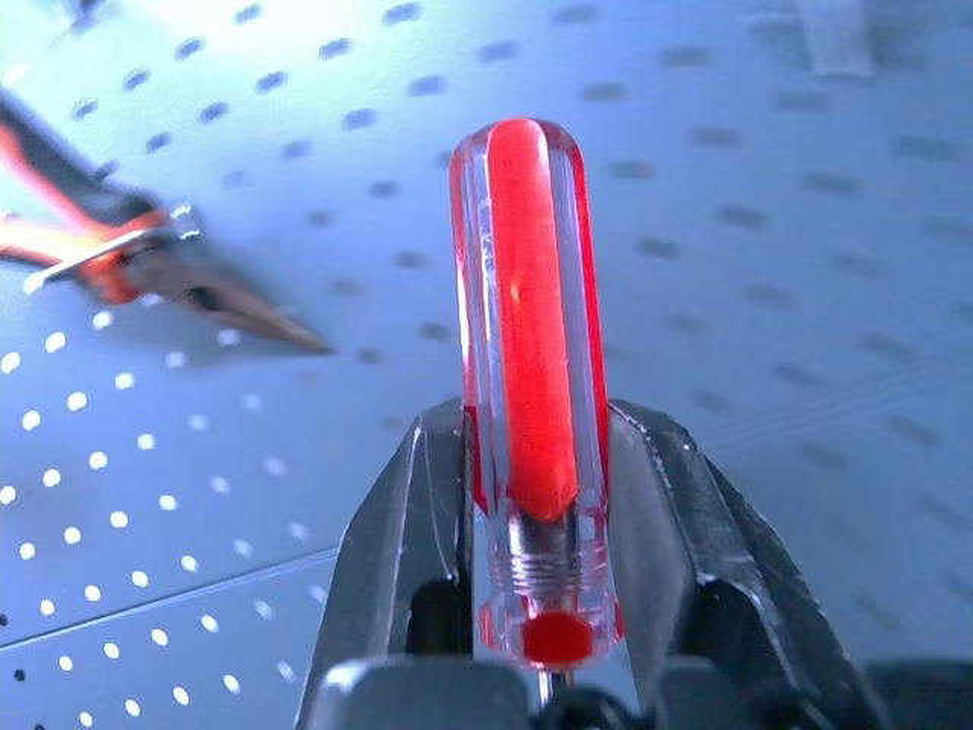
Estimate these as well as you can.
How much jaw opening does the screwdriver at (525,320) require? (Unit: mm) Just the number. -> 22
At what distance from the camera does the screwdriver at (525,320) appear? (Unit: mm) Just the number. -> 94
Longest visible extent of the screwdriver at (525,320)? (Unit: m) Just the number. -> 0.090
